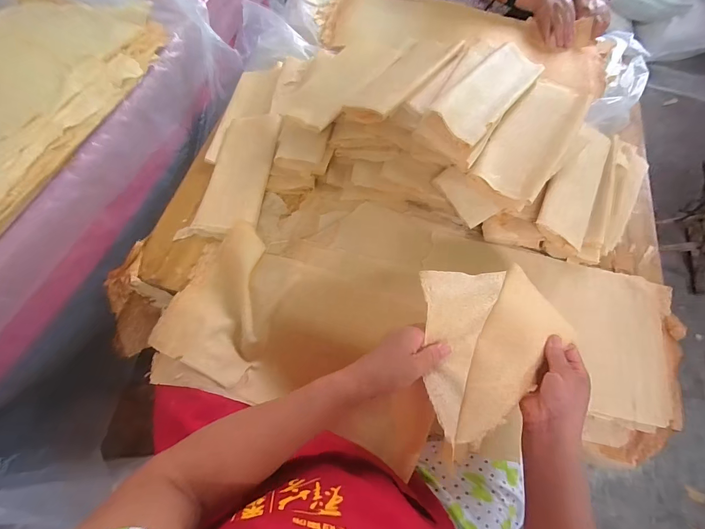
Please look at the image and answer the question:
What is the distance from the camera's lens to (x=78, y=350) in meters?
0.66

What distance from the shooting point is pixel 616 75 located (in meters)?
0.84

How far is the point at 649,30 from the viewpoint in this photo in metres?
1.63

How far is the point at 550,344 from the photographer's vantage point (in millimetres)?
439

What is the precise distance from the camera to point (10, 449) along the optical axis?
583mm

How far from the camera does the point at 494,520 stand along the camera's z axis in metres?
0.47

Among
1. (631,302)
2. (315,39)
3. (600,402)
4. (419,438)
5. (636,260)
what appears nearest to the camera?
(419,438)

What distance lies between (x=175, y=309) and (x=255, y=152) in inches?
13.51

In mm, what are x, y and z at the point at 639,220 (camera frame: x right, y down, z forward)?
(626, -96, 733)

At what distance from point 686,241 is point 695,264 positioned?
0.11 metres

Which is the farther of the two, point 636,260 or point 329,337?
point 636,260

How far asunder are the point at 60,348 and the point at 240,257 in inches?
14.66

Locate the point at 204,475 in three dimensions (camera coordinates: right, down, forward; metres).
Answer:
(-0.137, 0.196, 0.312)

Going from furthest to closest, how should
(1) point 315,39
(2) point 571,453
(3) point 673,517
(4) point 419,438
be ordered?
(3) point 673,517, (1) point 315,39, (4) point 419,438, (2) point 571,453

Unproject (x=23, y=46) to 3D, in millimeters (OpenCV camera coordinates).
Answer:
(-572, -378, 585)

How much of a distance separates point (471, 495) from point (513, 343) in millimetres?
230

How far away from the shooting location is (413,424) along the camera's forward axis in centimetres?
45.1

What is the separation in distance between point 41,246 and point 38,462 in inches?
16.74

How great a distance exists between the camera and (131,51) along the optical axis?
62.3 cm

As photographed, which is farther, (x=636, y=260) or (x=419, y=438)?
(x=636, y=260)

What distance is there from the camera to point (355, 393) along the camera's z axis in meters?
0.37

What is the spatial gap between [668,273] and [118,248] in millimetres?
1838

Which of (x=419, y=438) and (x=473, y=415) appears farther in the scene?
(x=419, y=438)
